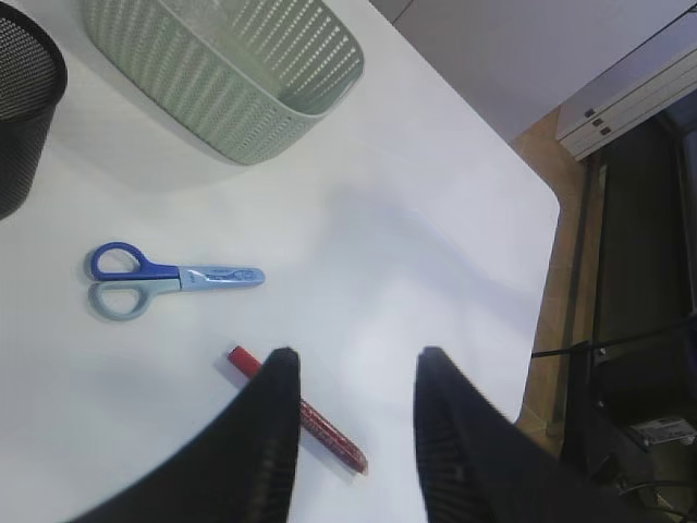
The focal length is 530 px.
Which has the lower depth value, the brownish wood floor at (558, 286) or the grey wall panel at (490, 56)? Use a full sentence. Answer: Out of the brownish wood floor at (558, 286) and the grey wall panel at (490, 56), closest to the camera is the grey wall panel.
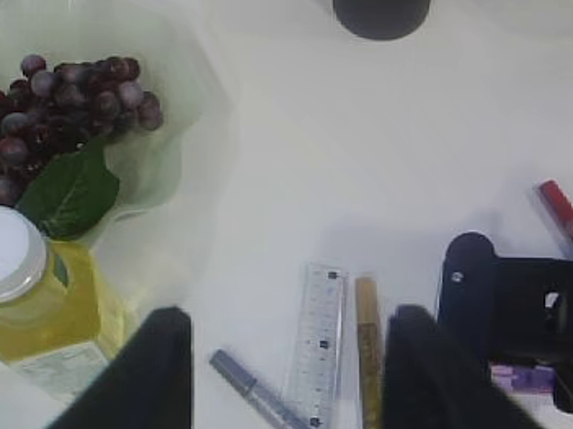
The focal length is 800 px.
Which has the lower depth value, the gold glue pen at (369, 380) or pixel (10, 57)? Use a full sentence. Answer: Out of the gold glue pen at (369, 380) and pixel (10, 57), closest to the camera is the gold glue pen at (369, 380).
